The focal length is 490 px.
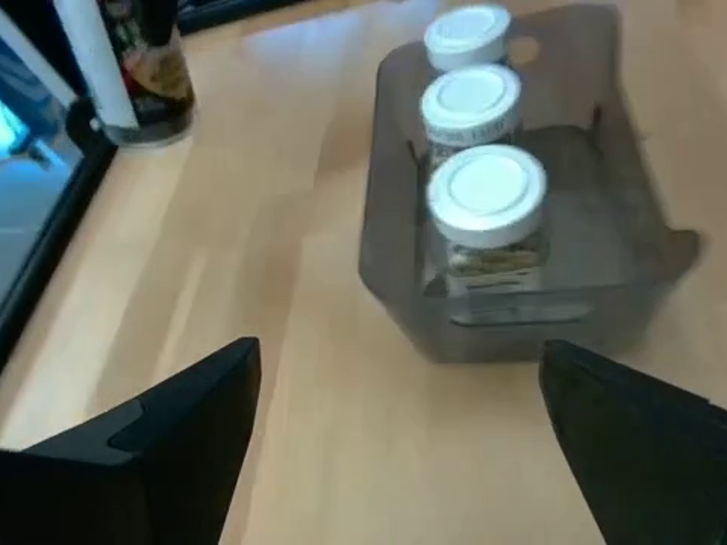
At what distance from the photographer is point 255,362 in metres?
0.101

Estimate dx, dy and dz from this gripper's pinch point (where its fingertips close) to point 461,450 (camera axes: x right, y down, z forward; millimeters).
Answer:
(44, 70, 140)

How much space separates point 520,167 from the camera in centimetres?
19.6

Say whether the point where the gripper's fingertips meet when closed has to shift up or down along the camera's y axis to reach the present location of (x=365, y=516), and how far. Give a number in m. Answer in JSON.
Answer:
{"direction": "down", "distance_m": 0.102}

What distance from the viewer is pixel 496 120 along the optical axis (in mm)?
218

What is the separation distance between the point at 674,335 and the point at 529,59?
0.187 m

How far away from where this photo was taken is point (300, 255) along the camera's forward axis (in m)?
0.354

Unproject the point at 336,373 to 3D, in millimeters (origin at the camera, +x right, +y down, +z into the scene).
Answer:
(-16, 60, 293)

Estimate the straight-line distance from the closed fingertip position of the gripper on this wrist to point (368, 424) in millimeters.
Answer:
172

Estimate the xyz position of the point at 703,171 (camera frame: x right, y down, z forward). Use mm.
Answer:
(204, -60, 302)

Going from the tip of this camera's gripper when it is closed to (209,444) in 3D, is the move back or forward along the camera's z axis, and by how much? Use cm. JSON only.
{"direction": "back", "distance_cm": 3.2}

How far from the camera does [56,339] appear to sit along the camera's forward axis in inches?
14.78

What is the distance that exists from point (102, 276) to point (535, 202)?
1.176 ft

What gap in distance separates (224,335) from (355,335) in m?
0.094

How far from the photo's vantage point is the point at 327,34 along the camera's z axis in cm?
52.0

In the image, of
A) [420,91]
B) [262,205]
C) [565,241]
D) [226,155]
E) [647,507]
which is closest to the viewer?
[647,507]

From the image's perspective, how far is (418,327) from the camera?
24.1 cm

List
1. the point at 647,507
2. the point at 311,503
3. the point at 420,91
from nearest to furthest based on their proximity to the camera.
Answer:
the point at 647,507
the point at 311,503
the point at 420,91

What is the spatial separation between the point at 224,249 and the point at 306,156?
10.6 centimetres

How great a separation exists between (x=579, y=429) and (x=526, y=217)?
0.108 meters

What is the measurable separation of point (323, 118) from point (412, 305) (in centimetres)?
27.2

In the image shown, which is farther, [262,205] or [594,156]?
[262,205]

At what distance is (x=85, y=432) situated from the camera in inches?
2.46

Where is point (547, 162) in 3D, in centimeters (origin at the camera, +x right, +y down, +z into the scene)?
(12.3, -7.4, 33.5)

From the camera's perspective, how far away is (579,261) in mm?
290

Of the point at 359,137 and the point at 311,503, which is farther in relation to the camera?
the point at 359,137

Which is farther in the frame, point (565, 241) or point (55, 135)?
point (55, 135)
